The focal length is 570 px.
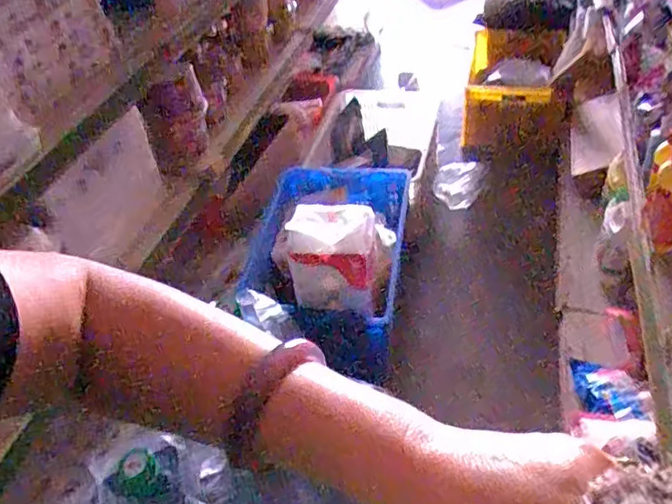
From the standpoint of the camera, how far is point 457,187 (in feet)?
7.206

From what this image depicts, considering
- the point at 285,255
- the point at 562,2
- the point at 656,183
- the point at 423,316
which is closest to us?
the point at 656,183

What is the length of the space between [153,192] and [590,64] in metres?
1.638

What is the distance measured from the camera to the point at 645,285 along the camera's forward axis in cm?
118.4

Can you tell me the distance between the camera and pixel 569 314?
5.044ft

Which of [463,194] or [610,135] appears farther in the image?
[463,194]

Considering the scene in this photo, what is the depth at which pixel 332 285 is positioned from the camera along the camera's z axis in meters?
1.349

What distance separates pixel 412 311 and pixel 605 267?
53.1cm

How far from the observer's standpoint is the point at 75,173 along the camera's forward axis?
1193 millimetres

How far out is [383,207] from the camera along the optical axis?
1813 mm

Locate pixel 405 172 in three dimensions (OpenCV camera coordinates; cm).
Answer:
(22.0, -25.2, 179.9)

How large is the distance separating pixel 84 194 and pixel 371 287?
0.732 metres

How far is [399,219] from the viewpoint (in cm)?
173.2

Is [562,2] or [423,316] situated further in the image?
[562,2]

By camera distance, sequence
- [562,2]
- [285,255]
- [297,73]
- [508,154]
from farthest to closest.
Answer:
[297,73], [562,2], [508,154], [285,255]

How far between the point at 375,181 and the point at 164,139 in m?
0.751

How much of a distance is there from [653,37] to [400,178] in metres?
0.852

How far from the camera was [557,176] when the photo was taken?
1.969 m

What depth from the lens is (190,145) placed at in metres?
1.410

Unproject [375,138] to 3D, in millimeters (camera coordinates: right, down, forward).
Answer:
(167, -478, 2390)

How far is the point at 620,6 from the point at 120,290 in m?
2.141

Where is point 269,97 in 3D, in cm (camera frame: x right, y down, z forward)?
(-23.0, -54.0, 198.3)

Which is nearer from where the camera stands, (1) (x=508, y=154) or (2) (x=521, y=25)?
(1) (x=508, y=154)
